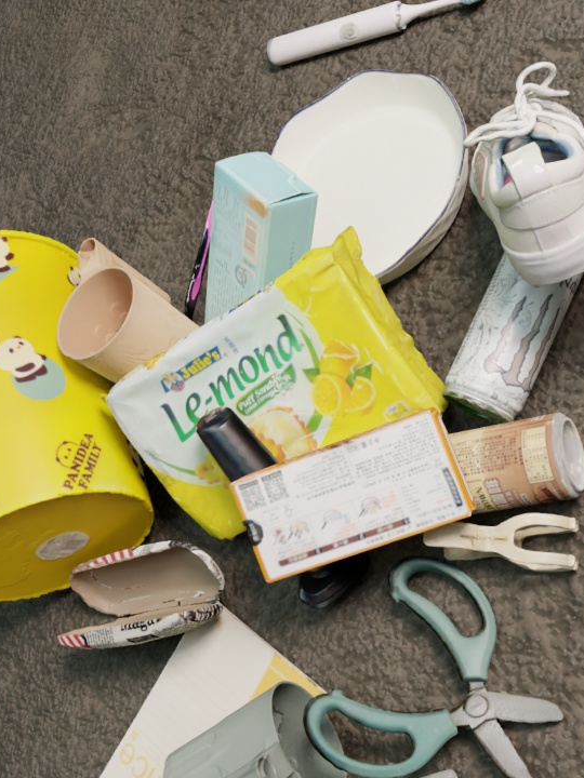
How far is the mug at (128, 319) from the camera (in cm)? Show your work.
Edges: (82, 242), (196, 328)
Actual size ~ 12.1 cm
Size in the image = sqrt((196 - 82)**2 + (328 - 242)**2) = 143 px
Focal length ~ 990 px
Distance = focal length * actual size / size in the image = 990 * 12.1 / 143 = 83.8 cm
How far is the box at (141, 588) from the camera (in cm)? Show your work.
Edges: (58, 636), (220, 598)
Actual size ~ 13.5 cm
Size in the image = sqrt((220 - 58)**2 + (636 - 598)**2) = 166 px
Distance = focal length * actual size / size in the image = 990 * 13.5 / 166 = 80.5 cm
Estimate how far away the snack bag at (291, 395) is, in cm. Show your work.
Edges: (150, 468), (396, 314)
Actual size ~ 22.4 cm
Size in the image = sqrt((396 - 150)**2 + (468 - 314)**2) = 290 px
Distance = focal length * actual size / size in the image = 990 * 22.4 / 290 = 76.5 cm
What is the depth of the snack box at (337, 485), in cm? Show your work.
Edges: (250, 534), (455, 460)
Actual size ~ 14.8 cm
Size in the image = sqrt((455 - 250)**2 + (534 - 460)**2) = 218 px
Distance = focal length * actual size / size in the image = 990 * 14.8 / 218 = 67.2 cm
